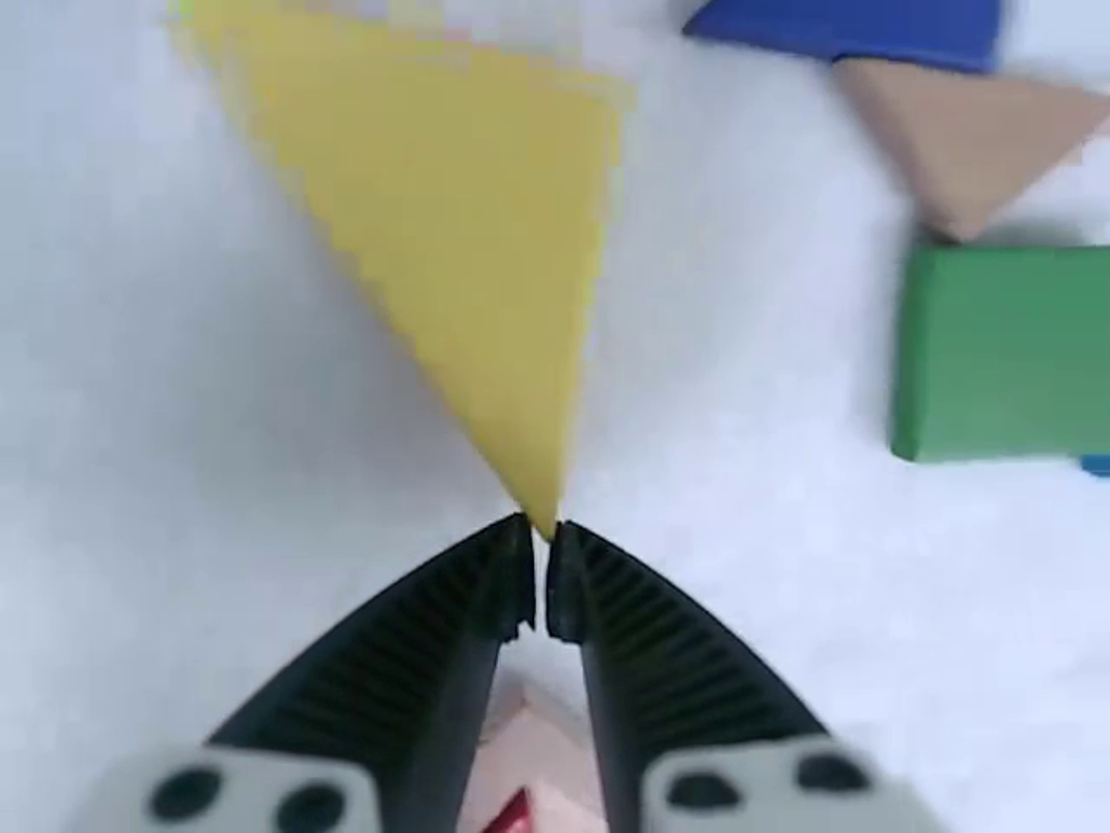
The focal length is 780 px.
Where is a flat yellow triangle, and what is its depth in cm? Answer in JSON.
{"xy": [455, 207], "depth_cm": 12.7}
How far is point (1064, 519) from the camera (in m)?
0.160
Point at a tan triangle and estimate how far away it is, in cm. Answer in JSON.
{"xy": [984, 129], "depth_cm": 13.8}
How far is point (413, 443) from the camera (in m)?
0.142
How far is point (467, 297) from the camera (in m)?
0.129
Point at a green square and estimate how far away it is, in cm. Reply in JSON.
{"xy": [1001, 353], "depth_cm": 14.8}
